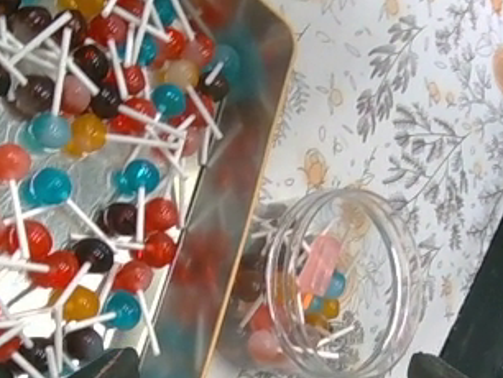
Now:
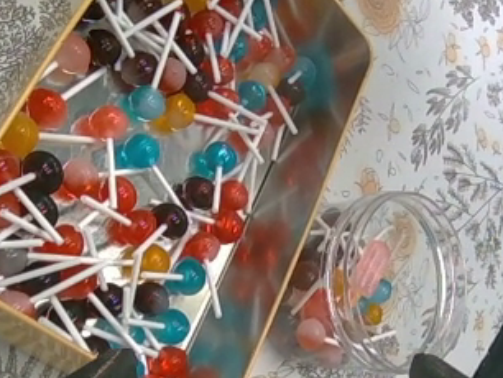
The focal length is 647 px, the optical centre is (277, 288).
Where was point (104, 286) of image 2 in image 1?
[28, 343]
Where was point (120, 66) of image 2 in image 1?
[14, 95]
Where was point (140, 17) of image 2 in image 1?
[28, 36]
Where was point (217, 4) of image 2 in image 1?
[116, 5]
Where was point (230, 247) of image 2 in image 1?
[166, 269]
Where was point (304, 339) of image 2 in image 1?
[256, 352]
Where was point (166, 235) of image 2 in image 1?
[92, 272]
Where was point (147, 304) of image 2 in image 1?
[80, 350]
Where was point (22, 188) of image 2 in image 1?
out of view
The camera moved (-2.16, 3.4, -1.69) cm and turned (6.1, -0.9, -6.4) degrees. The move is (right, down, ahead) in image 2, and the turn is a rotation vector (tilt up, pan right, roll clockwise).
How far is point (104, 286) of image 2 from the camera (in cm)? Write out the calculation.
Match in image 1: (28, 343)
Lens distortion: small
Corrected for the turn = (28, 343) rotated by (-6.1, 0.9, 6.4) degrees = (28, 385)
Shift in y = 385 - 286 = 99 px
Pixels from centre = 385 - 288 = 97 px
Depth = (focal length * move down - pixels from centre * move ahead) / shift = (647 * 3.4 - 97 * (-1.69)) / 99 = (2199.8 - (-163.93)) / 99 = 2363.73 / 99 = 23.9 cm
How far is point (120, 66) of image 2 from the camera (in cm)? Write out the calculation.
Match in image 1: (14, 95)
Lens distortion: small
Corrected for the turn = (14, 95) rotated by (-6.1, 0.9, 6.4) degrees = (51, 142)
Shift in y = 142 - 66 = 76 px
Pixels from centre = 142 - 288 = -146 px
Depth = (focal length * move down - pixels from centre * move ahead) / shift = (647 * 3.4 - (-146) * (-1.69)) / 76 = (2199.8 - 246.74) / 76 = 1953.06 / 76 = 25.7 cm
